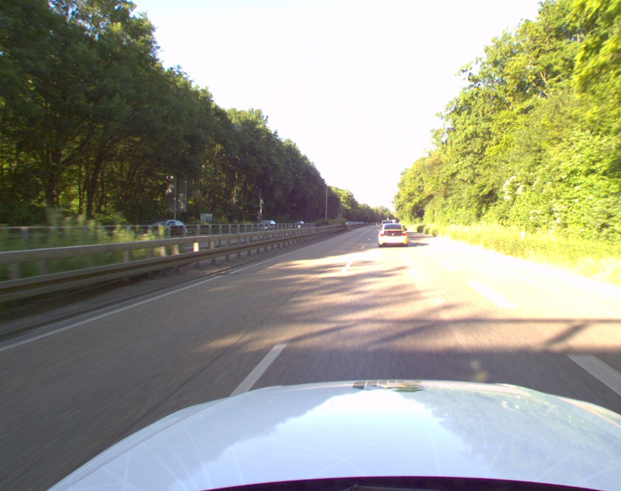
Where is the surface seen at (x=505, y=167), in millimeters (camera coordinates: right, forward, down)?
(13208, 26434, -5187)

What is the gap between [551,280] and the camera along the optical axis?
32.9 ft

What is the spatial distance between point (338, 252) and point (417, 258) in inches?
229

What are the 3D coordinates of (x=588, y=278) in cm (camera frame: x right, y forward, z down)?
(734, 1014, 89)

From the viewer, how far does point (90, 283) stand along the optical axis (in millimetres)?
9037

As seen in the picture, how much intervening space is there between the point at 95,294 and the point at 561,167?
17648 mm

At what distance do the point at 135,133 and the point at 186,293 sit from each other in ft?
97.7

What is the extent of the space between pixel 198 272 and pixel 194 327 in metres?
7.25

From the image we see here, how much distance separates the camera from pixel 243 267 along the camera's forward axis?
15.7 meters

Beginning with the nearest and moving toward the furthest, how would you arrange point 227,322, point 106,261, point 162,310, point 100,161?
point 227,322 → point 162,310 → point 106,261 → point 100,161

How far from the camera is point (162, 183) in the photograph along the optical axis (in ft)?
179

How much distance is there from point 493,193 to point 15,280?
33.6 meters

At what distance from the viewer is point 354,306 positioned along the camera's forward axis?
7.82 m

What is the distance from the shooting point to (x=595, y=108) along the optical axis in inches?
405

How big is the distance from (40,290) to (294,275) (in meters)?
6.41

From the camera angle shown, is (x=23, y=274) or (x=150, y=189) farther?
(x=150, y=189)

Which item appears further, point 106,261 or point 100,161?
point 100,161

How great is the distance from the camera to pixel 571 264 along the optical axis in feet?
38.1

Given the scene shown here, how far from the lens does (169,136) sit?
36.0 metres

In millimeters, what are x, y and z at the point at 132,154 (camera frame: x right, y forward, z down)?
(-16363, 43058, -8678)

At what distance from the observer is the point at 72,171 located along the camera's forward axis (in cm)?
3838

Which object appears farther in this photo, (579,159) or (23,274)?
(579,159)

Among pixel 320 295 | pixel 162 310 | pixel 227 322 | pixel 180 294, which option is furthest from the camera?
pixel 180 294
